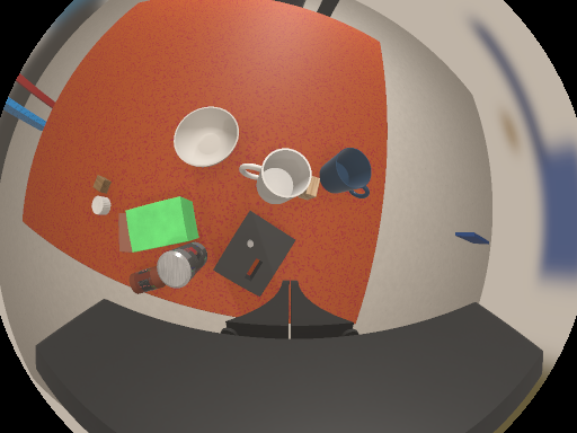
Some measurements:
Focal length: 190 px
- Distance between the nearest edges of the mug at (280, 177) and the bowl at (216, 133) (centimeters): 3.5
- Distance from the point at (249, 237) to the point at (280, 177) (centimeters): 13.9
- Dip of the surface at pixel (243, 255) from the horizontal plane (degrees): 0
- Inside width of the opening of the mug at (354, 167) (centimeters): 7.8
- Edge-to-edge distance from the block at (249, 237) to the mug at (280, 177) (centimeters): 3.5
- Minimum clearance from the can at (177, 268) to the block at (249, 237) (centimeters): 2.0
